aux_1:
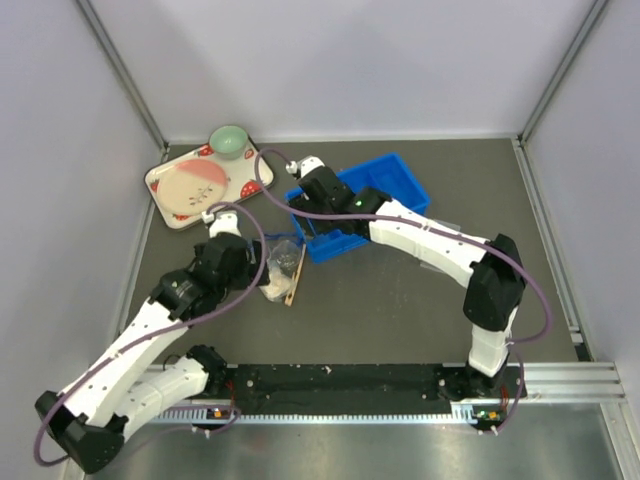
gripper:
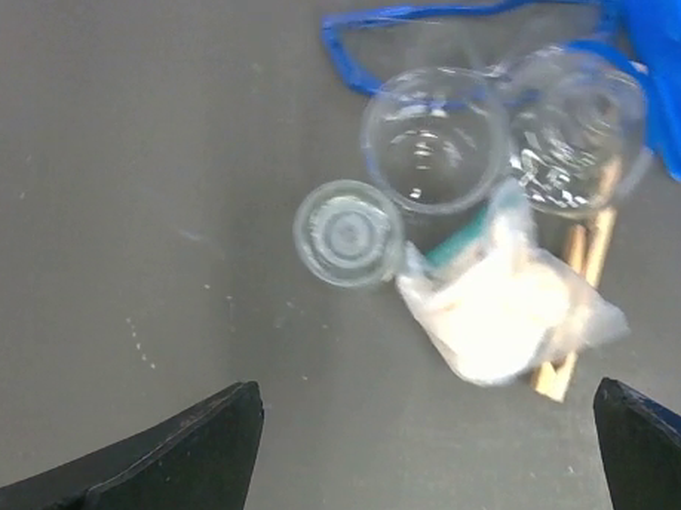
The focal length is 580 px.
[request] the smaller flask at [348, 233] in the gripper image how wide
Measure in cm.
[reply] My estimate is 4.0cm.
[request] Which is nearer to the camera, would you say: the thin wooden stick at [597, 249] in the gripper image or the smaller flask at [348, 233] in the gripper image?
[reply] That's the smaller flask.
